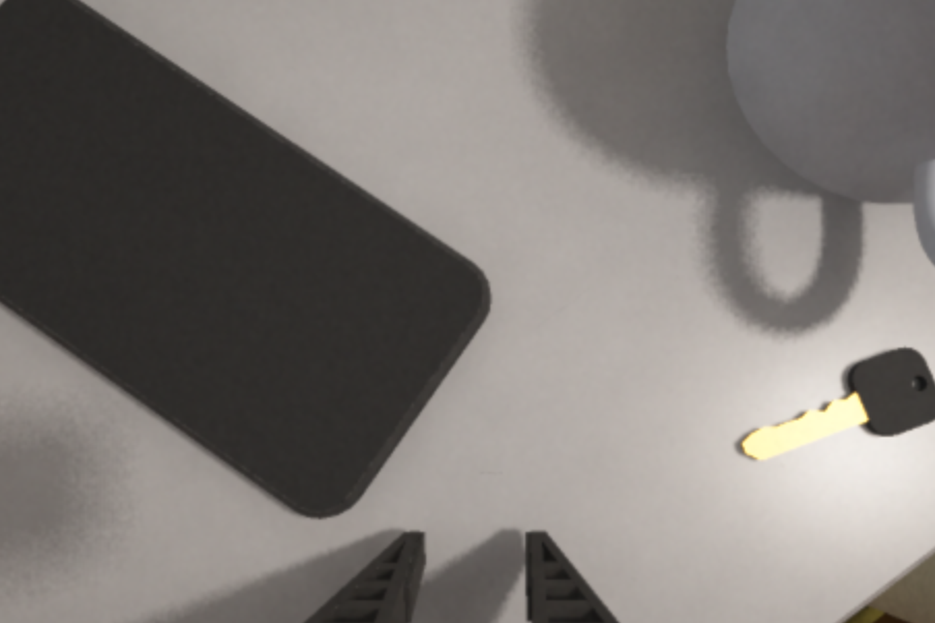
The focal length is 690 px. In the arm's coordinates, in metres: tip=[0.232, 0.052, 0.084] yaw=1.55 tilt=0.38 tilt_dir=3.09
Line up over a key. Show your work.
Key: pixel (867, 404)
Spot straight below the gripper: (477, 543)
Error right in the picture ≈ 0.098 m
Error up in the picture ≈ 0.034 m
Picture right, in the arm's axes = (cos(yaw), sin(yaw)) = (cos(1.55), sin(1.55)) = (0.021, 1.000)
Picture up, in the arm's axes = (-sin(yaw), cos(yaw)) = (-1.000, 0.021)
Move = error right × picture right + error up × picture up = 0.098 × (0.021, 1.000) + 0.034 × (-1.000, 0.021) = (-0.032, 0.099) m
New position = tip + move = (0.232, 0.052) + (-0.032, 0.099) = (0.200, 0.151) m
Distance to move = √((-0.032)² + 0.099²) = 0.104 m
Lined up to begin with (within 0.02 m)? 0.104 ≥ 0.02, so no
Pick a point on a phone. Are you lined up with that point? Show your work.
Phone: pixel (197, 253)
Spot straight below the gripper: (477, 543)
Error right in the picture ≈ -0.069 m
Error up in the picture ≈ 0.071 m
Picture right, in the arm's axes = (cos(yaw), sin(yaw)) = (cos(1.55), sin(1.55)) = (0.021, 1.000)
Picture up, in the arm's axes = (-sin(yaw), cos(yaw)) = (-1.000, 0.021)
Move = error right × picture right + error up × picture up = -0.069 × (0.021, 1.000) + 0.071 × (-1.000, 0.021) = (-0.072, -0.068) m
New position = tip + move = (0.232, 0.052) + (-0.072, -0.068) = (0.160, -0.016) m
Distance to move = √((-0.072)² + (-0.068)²) = 0.099 m
Lined up (within 0.02 m)? 0.099 ≥ 0.02, so no
